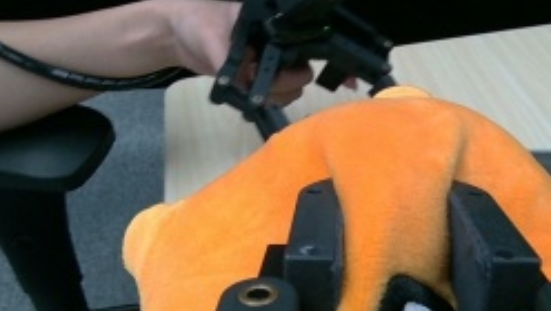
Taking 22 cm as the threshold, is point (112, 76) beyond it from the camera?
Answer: yes
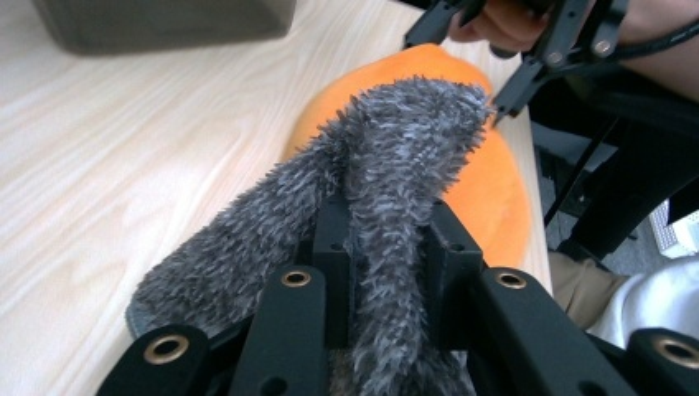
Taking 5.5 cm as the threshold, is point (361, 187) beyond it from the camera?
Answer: yes
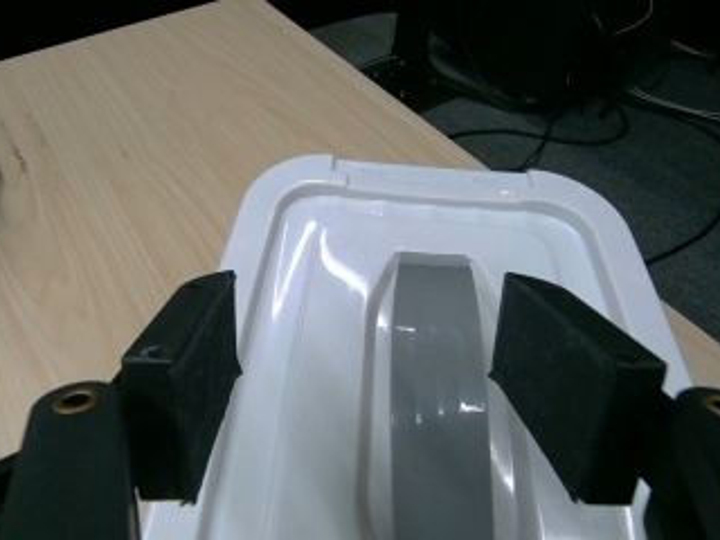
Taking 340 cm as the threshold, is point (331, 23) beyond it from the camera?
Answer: no
